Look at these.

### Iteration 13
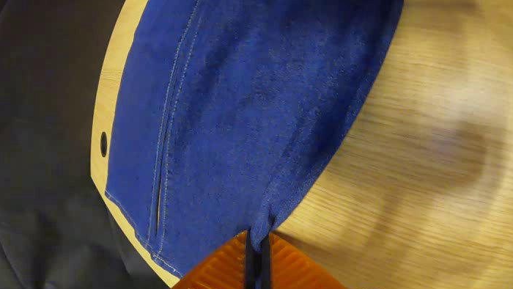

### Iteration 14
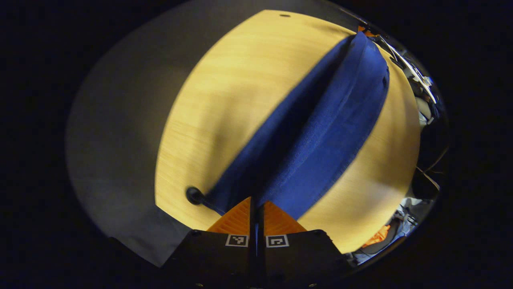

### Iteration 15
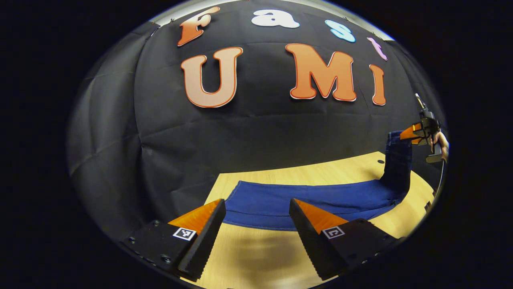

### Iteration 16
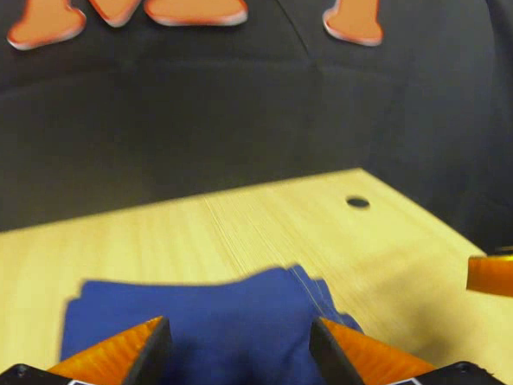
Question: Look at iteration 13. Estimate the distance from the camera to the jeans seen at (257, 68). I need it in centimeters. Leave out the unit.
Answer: 16.1

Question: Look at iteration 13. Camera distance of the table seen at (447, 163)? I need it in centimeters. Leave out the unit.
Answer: 9.2

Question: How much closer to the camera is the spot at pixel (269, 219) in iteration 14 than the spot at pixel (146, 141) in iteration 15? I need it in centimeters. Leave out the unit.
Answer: 43.7

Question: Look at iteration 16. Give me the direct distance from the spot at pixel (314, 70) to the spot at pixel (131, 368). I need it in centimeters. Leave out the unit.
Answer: 61.3

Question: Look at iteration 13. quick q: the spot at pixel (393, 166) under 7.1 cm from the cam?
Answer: No

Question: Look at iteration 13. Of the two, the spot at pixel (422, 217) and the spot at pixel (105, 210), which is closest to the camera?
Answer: spot at pixel (422, 217)

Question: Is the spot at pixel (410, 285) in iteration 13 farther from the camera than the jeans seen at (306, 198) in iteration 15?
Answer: No

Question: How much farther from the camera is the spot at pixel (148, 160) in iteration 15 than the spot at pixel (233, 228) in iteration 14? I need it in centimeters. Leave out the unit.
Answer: 46.8

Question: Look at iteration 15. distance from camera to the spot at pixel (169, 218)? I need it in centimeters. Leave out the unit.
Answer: 61.2

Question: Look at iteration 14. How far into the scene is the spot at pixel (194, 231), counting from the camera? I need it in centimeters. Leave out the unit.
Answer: 6.9

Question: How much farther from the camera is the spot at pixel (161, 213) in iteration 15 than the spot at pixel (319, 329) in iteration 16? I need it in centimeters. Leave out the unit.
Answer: 45.0

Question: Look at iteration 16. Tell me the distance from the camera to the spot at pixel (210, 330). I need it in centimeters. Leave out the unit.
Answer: 27.3

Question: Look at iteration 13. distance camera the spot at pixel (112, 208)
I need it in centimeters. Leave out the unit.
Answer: 44.0

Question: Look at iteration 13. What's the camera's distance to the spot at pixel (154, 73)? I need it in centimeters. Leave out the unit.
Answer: 26.3

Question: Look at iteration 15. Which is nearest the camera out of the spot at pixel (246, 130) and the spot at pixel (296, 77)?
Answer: spot at pixel (296, 77)

